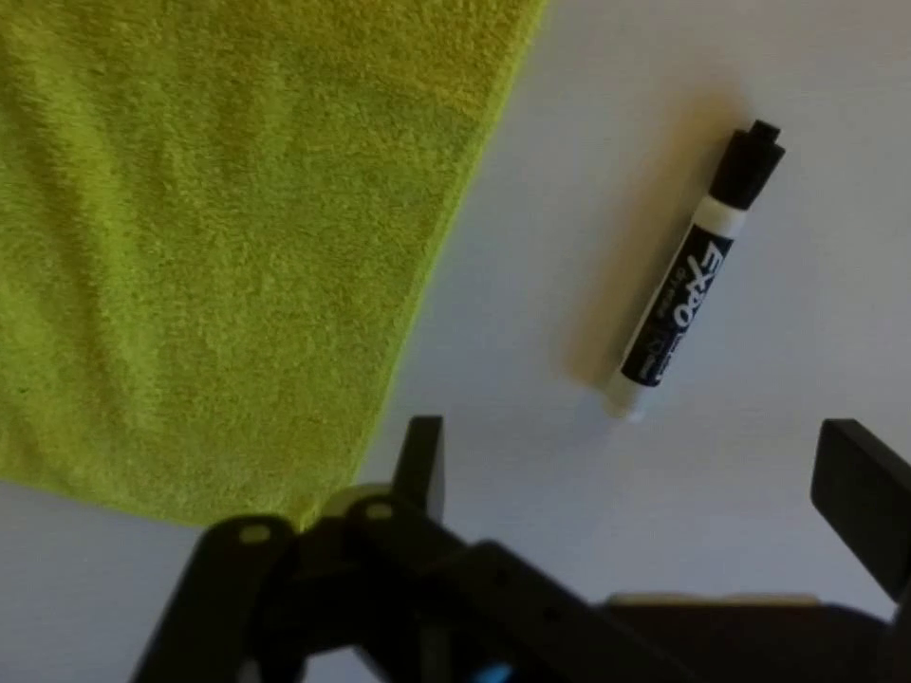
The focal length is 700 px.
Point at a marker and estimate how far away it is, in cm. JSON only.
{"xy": [752, 153], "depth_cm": 23.3}
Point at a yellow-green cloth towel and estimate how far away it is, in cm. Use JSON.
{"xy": [182, 164], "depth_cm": 23.6}
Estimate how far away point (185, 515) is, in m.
0.312
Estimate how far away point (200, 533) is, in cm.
32.3
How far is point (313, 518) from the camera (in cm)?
31.4
